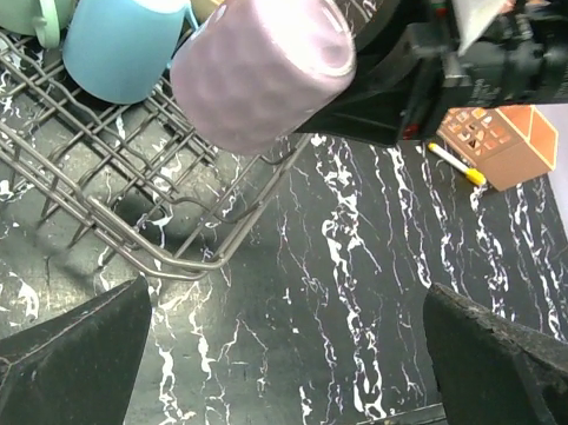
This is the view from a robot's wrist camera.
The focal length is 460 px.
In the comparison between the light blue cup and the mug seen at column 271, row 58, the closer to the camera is the mug.
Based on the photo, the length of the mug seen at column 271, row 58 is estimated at 0.11 meters.
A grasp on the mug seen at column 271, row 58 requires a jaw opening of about 0.08 meters.
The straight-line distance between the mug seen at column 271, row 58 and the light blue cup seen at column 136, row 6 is 0.15 meters.
